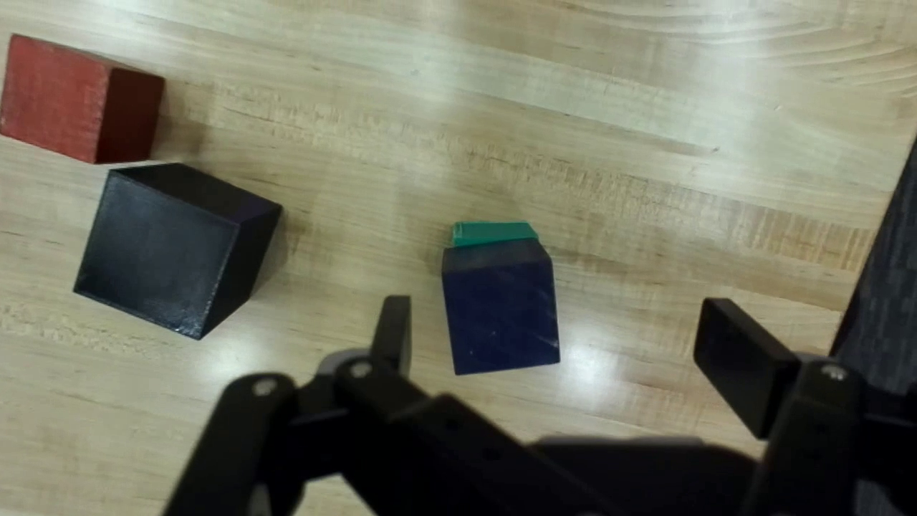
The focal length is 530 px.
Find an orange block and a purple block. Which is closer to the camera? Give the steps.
Orange block: pixel (56, 100), depth ≈ 25.8 cm
Purple block: pixel (501, 315), depth ≈ 23.0 cm
Depths: 23.0 < 25.8
Closer: purple block
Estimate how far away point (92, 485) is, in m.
0.36
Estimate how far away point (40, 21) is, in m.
0.30
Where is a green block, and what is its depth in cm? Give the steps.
Position in the image: (494, 231)
Edge pixels: (453, 235), (531, 227)
Apparent size = √((531 - 453)² + (235 - 227)²) = 78 px
Physical size ≈ 4.7 cm
Distance = focal length · physical size / apparent size = 530 · 4.7 / 78 = 31.9 cm
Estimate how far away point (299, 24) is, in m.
0.30
